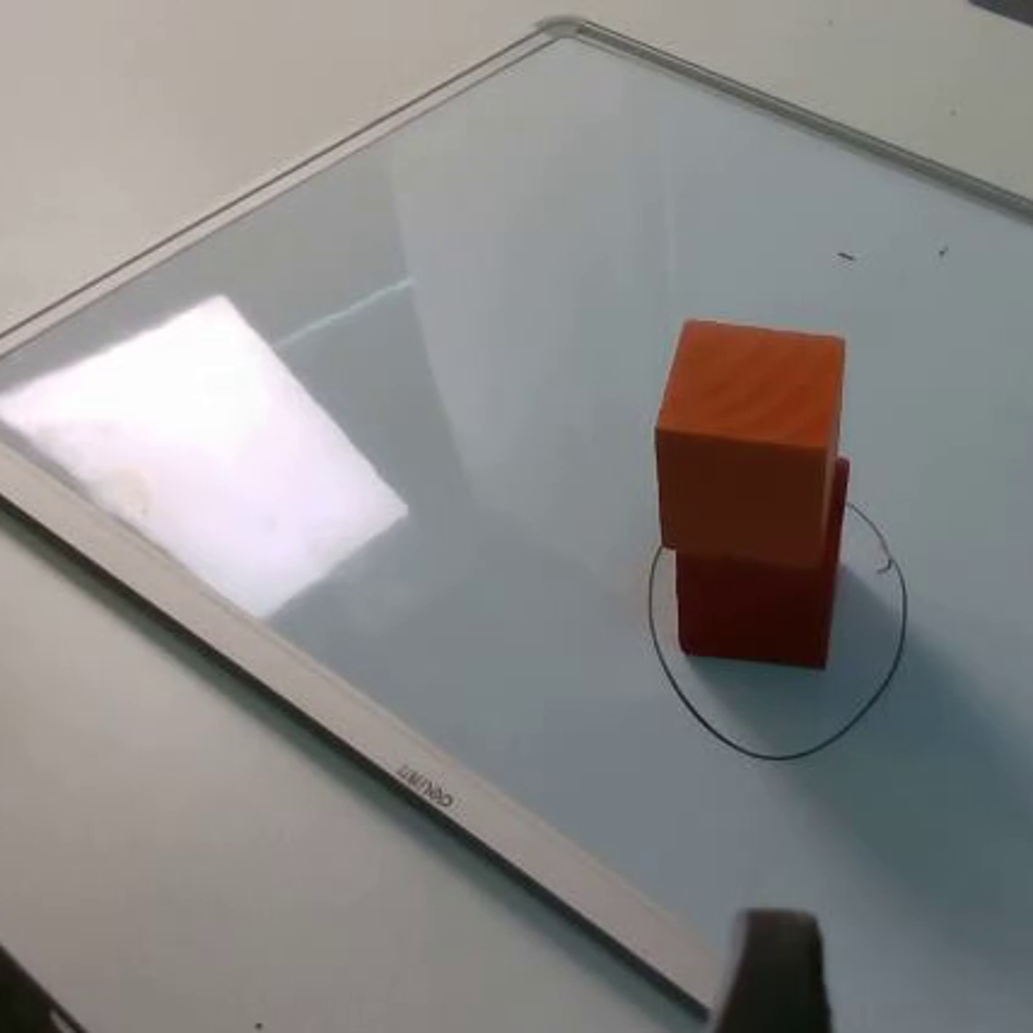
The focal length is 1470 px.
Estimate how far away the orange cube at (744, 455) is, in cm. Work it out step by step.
Actual size ≈ 6.6 cm
Opposite edges: (734, 555), (758, 330)
Size in pixels = sqrt((758 - 734)^2 + (555 - 330)^2) = 226 px
Depth = focal length * actual size / size in pixels = 1470 * 6.6 / 226 = 42.9 cm
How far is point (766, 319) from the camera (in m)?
0.606
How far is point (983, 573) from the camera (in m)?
0.508
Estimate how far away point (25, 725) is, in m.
0.471
